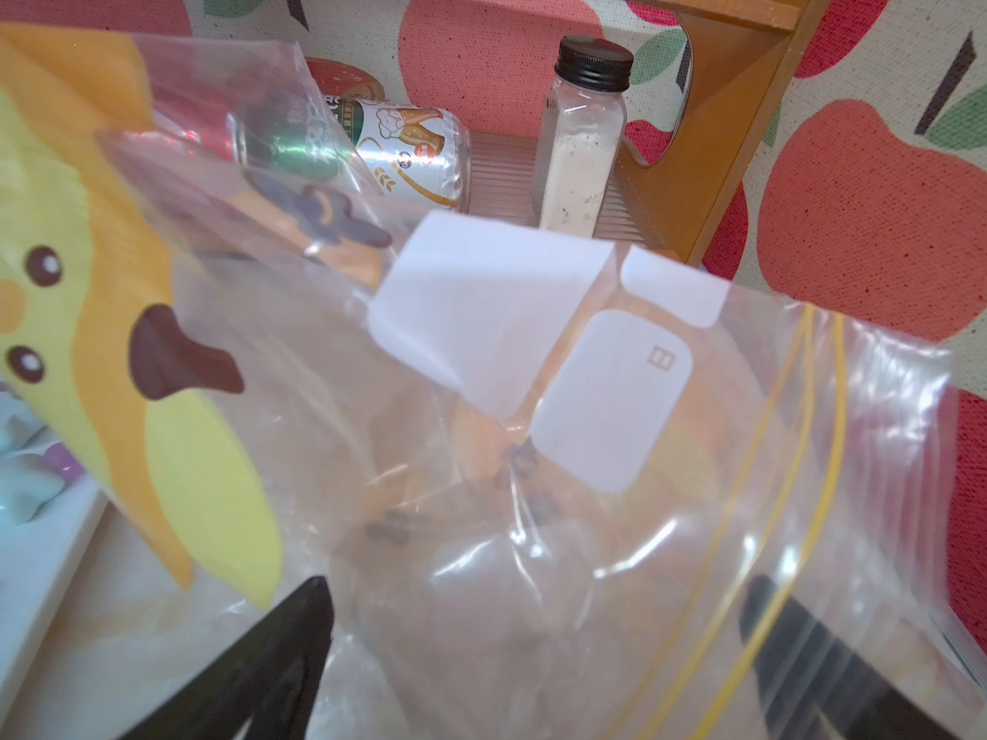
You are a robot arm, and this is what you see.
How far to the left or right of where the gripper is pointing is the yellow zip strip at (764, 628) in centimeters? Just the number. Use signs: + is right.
+4.9
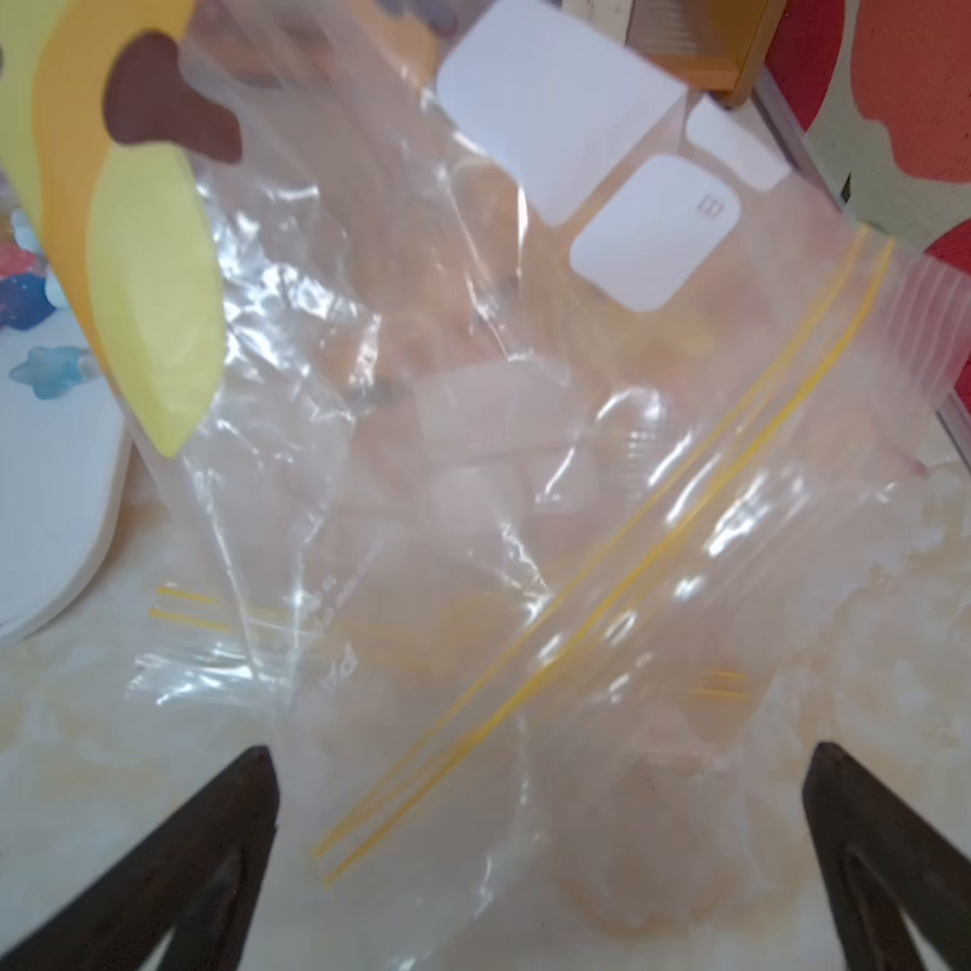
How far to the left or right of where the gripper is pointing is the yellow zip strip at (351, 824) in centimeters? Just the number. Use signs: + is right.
-5.1
